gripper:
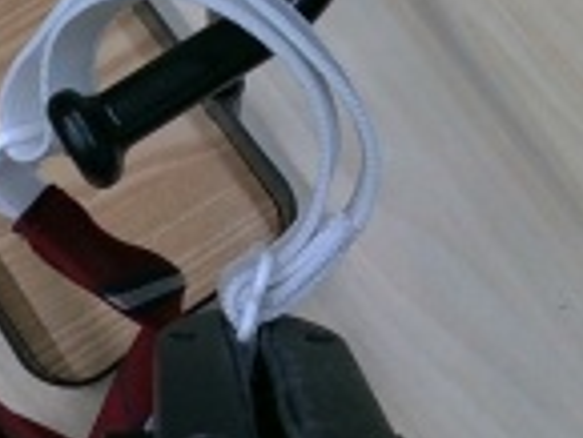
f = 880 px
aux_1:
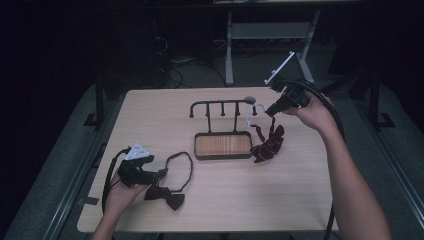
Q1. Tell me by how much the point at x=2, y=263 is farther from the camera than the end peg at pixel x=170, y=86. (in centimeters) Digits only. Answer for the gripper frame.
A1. 19.0

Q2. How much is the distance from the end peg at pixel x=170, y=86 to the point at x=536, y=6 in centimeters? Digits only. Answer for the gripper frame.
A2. 27.0

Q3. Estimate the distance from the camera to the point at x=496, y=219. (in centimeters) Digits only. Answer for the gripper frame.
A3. 31.8

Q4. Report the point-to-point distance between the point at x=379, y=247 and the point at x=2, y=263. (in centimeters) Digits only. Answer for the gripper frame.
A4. 12.9

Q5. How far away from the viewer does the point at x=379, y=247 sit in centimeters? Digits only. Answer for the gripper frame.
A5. 31.1

